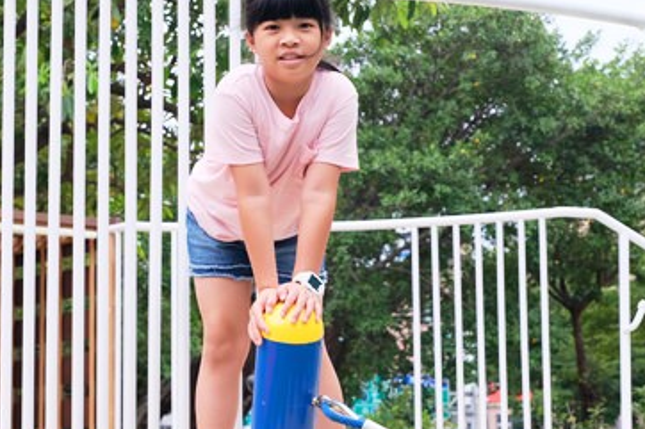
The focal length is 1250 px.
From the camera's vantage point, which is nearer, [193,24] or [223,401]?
[223,401]

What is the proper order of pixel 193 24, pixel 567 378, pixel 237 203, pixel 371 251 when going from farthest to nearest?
pixel 567 378 > pixel 371 251 > pixel 193 24 > pixel 237 203

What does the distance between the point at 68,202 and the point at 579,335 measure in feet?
28.8

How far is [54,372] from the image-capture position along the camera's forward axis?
2.55 meters

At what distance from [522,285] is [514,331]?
10.2 meters

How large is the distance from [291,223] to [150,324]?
35 cm

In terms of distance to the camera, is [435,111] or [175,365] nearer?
[175,365]

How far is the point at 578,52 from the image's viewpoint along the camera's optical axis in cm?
1575

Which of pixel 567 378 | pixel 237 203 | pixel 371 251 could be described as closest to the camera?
pixel 237 203

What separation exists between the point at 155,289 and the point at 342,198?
35.2 ft

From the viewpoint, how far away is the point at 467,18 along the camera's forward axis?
14.1 m

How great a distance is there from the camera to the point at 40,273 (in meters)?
6.46

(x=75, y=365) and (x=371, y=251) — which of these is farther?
(x=371, y=251)

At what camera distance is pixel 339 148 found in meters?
2.25

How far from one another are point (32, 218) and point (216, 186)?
1.74 ft

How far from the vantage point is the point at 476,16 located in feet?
46.4

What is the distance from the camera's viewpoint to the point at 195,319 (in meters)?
12.2

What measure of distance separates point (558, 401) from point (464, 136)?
3.88 m

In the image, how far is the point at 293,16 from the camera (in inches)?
86.2

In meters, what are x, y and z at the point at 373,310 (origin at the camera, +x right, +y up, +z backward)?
(0.53, -1.01, -13.12)

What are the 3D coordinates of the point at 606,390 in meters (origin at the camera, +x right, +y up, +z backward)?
(3.66, -2.28, -16.22)

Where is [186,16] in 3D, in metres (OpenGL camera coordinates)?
(-0.29, 0.42, -2.64)

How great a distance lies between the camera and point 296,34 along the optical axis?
7.19ft
